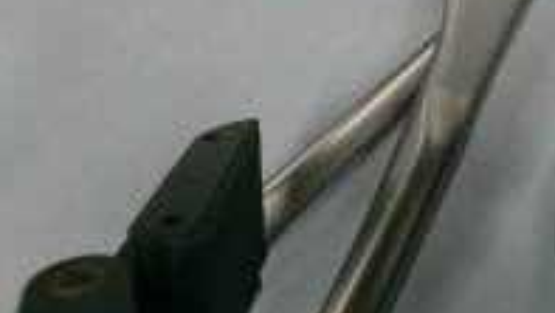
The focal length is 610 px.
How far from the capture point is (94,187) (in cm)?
13.3

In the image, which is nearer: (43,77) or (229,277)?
(229,277)

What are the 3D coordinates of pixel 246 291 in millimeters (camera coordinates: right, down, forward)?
(-4, 19, 89)

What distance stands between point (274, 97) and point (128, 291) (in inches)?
2.58

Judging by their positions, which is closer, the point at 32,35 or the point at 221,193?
the point at 221,193

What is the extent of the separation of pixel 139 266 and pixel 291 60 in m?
0.06

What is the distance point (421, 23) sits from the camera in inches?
4.60

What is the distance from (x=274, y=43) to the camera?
0.12 meters

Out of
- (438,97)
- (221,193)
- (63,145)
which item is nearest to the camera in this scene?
(221,193)

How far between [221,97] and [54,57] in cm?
3.6

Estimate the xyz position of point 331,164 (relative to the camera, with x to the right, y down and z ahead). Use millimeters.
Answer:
(11, 2, 122)

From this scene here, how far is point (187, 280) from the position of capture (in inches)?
2.70

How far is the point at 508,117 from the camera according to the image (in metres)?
0.12

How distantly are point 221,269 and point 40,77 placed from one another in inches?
3.01

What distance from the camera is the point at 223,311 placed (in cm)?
7.7

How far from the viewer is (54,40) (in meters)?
0.13

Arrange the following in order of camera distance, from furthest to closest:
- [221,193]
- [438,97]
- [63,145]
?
[63,145] > [438,97] > [221,193]

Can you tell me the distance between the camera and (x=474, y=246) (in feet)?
0.39

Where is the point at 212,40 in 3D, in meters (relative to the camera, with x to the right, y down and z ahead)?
(-0.013, -0.023, 0.125)

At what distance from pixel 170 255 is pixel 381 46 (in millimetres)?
68

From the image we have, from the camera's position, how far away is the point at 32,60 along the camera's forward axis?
133 millimetres

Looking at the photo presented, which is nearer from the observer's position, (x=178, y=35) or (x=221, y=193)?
(x=221, y=193)

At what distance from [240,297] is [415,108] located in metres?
0.05
